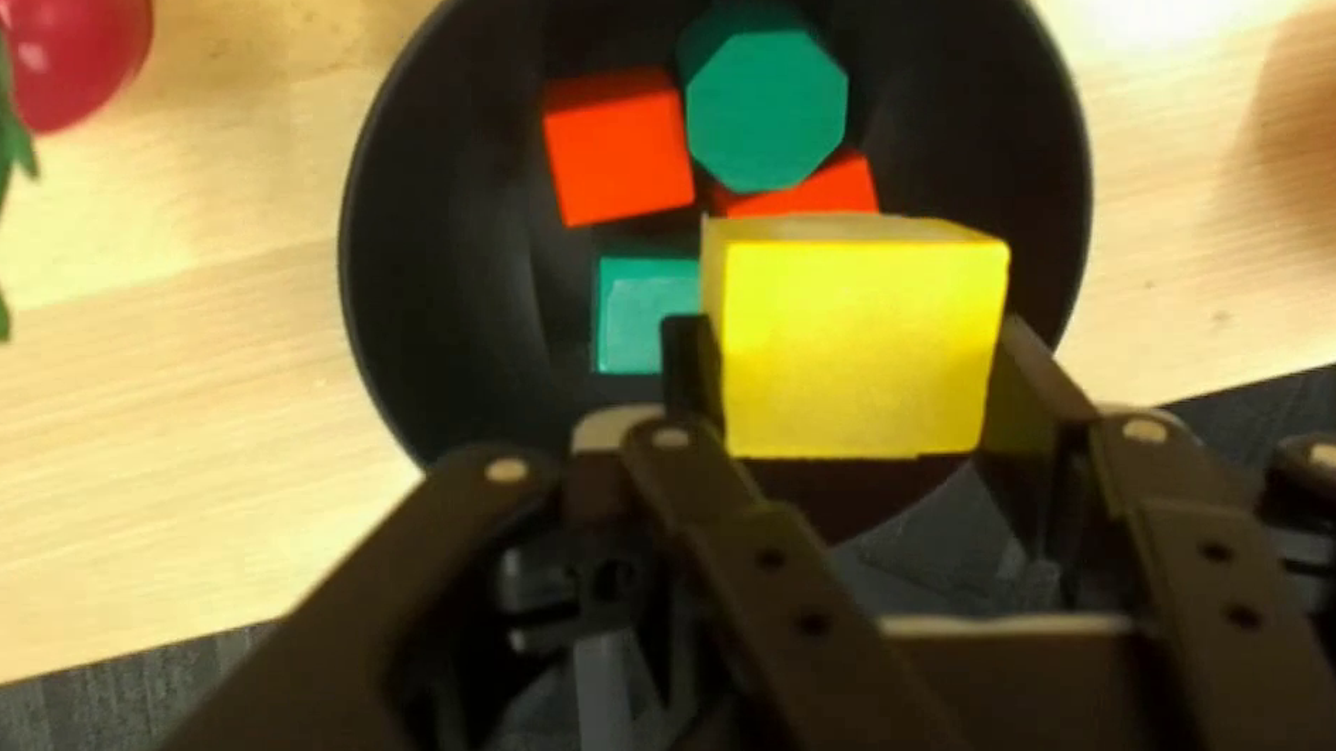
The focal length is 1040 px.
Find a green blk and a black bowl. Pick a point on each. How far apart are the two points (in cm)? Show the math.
Green blk: pixel (636, 317), depth ≈ 26.8 cm
Black bowl: pixel (449, 217), depth ≈ 25.6 cm
Gap in the image plane ≈ 5.2 cm
Depth gap = 26.8 − 25.6 = 1.2 cm
Distance = √(gap in the image plane² + depth gap²) = √(5.2² + 1.2²) = 5.3 cm
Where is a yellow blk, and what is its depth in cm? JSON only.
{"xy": [859, 345], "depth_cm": 15.0}
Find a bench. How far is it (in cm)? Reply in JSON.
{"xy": [237, 331], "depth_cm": 29.4}
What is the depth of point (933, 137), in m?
0.263
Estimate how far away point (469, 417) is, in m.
0.264
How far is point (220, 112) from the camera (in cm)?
26.4
